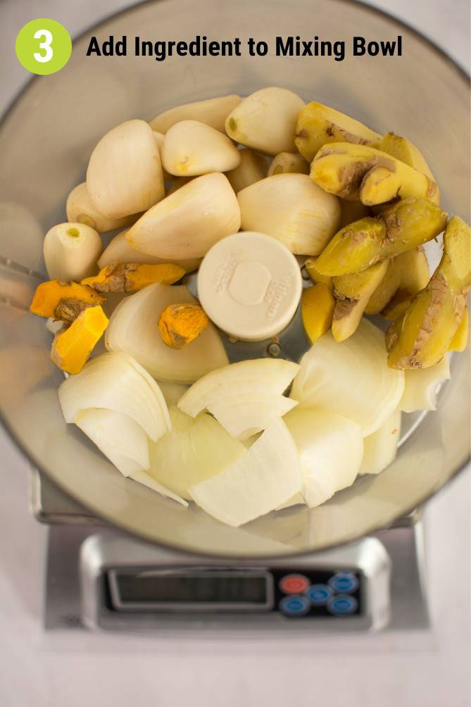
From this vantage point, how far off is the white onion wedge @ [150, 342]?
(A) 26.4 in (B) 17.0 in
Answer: B
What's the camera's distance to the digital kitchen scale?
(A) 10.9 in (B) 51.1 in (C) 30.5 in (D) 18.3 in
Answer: D
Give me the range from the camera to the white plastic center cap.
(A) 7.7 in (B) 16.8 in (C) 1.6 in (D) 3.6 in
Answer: B
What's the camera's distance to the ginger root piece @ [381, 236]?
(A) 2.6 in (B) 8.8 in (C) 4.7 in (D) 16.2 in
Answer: D
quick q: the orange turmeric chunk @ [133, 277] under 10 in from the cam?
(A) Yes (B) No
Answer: B
